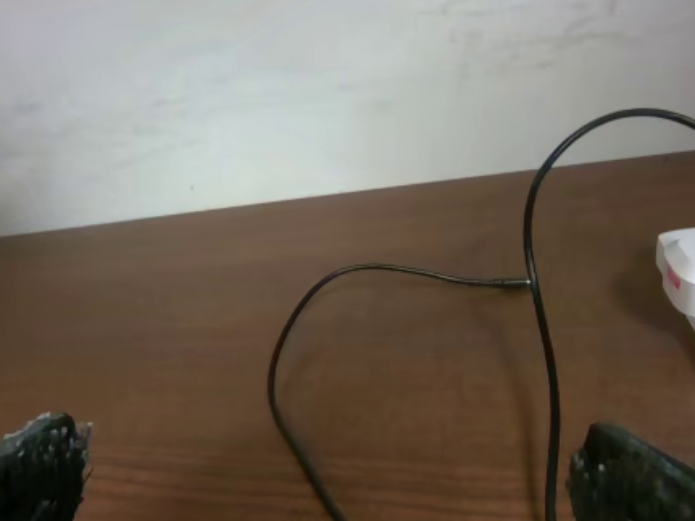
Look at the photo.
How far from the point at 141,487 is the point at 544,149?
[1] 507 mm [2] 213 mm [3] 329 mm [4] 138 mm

[1]

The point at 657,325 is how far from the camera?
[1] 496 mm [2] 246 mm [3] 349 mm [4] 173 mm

[3]

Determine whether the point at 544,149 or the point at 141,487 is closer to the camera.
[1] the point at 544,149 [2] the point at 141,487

[2]

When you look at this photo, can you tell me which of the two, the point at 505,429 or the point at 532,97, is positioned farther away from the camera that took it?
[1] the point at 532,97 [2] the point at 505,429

[1]

